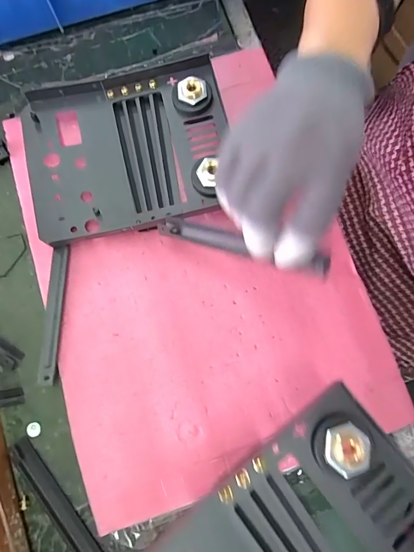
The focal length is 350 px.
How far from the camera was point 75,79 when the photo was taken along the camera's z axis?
1.185 feet

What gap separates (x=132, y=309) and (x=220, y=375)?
3.84 inches

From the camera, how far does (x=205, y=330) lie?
0.308 meters

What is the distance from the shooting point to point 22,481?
28.6cm

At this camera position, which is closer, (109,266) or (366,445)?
(366,445)

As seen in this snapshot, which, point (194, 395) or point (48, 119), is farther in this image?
point (48, 119)

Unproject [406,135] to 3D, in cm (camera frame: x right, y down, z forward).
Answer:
(14.8, -10.5, 25.7)

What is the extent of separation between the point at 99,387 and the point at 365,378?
228 mm

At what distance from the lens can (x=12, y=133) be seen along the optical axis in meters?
0.344

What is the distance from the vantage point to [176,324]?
30.9 cm

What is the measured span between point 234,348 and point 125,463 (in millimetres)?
129

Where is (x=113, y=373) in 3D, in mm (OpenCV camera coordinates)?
(-81, 84, 298)

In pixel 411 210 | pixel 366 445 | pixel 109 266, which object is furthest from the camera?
pixel 109 266

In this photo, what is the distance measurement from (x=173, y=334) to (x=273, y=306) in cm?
9.3

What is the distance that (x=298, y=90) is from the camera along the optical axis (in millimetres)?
217

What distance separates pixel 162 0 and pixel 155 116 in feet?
0.467

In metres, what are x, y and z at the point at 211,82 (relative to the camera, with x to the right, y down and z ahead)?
(0.004, -0.187, 0.335)

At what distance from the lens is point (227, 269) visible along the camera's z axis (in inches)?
12.43

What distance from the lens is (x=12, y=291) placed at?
320 millimetres

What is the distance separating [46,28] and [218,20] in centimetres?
18.2

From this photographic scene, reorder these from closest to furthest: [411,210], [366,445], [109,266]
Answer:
[366,445] < [411,210] < [109,266]

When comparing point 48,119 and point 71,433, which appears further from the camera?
point 48,119

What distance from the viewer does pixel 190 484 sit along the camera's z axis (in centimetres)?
27.9
